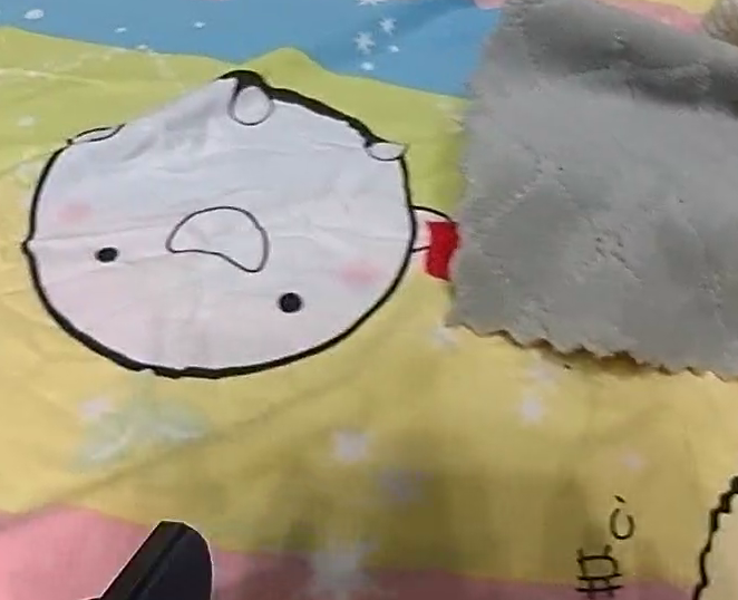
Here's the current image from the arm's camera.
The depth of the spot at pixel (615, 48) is 22.5 cm.
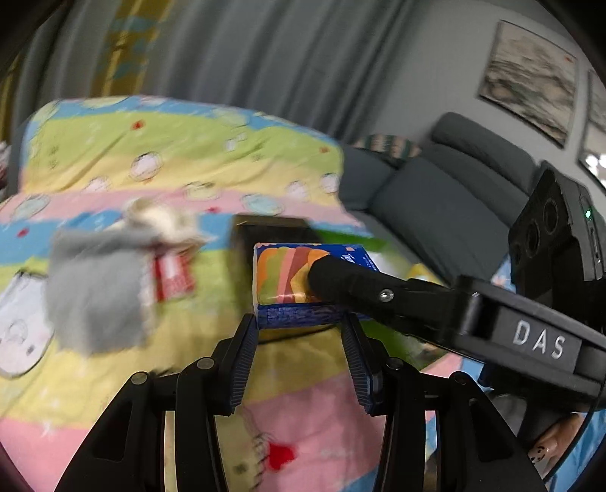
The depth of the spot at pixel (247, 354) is 8.8 cm.
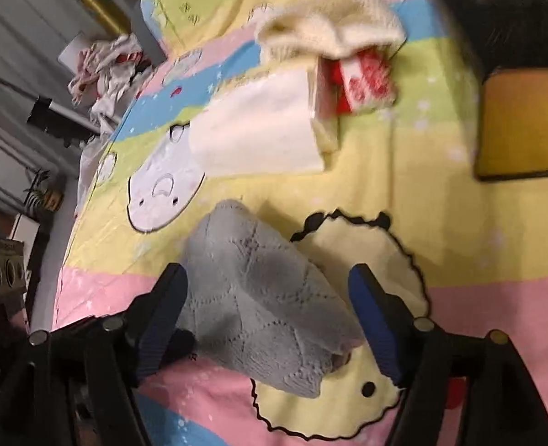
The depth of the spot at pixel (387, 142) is 19.5 cm.
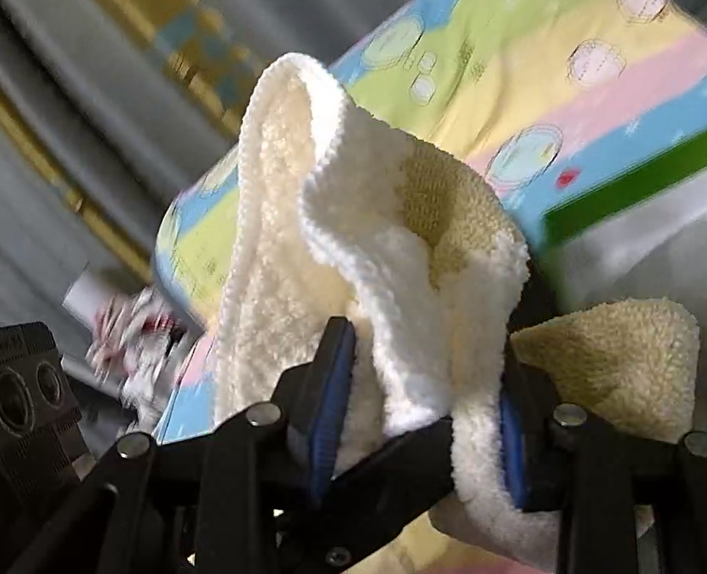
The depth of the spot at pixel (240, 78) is 100.6 cm.
